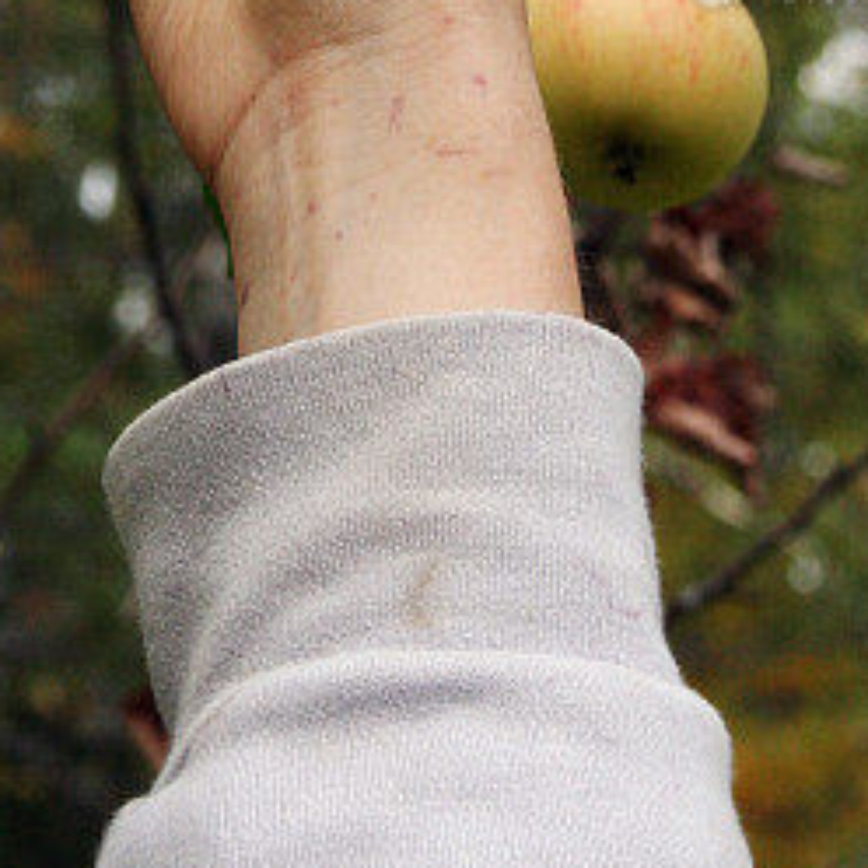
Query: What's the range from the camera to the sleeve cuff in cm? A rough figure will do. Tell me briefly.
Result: Close to 61 cm.
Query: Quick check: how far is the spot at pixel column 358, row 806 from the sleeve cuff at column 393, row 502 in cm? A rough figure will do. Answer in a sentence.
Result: It's about 6 cm.
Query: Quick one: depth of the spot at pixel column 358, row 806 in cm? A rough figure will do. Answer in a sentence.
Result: Its depth is about 57 cm.
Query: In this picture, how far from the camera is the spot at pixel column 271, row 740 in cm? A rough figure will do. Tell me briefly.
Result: Looks like 59 cm.
